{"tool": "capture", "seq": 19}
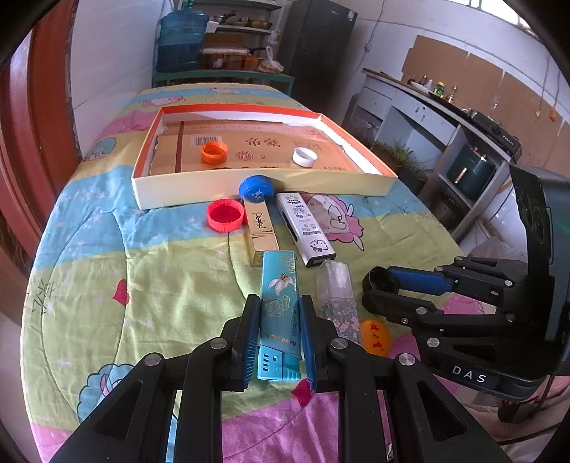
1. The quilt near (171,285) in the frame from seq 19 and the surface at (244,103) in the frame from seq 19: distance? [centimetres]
48.2 centimeters.
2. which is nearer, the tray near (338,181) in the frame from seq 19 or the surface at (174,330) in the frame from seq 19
The surface at (174,330) in the frame from seq 19.
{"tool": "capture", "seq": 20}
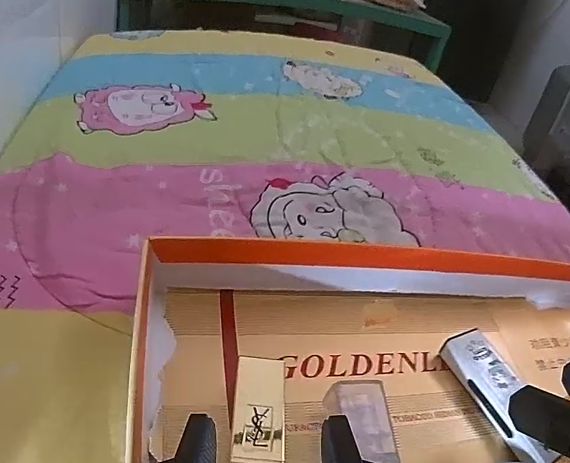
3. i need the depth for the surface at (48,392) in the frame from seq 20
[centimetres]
14.9 centimeters.
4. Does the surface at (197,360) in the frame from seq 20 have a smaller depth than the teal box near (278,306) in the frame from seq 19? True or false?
False.
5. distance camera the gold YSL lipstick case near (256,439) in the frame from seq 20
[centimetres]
13.1 centimeters.
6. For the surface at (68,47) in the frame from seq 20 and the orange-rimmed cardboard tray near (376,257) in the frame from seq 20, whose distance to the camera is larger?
The surface at (68,47) in the frame from seq 20.
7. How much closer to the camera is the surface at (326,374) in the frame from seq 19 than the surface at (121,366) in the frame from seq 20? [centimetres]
10.2 centimeters.
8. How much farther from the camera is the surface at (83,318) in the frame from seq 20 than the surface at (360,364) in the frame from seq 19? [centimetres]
11.9 centimeters.
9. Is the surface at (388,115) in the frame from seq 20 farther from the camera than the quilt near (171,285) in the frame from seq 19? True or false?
True.
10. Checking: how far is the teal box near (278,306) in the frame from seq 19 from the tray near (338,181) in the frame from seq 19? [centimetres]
15.9 centimeters.
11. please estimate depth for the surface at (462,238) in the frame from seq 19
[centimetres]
102.7 centimeters.
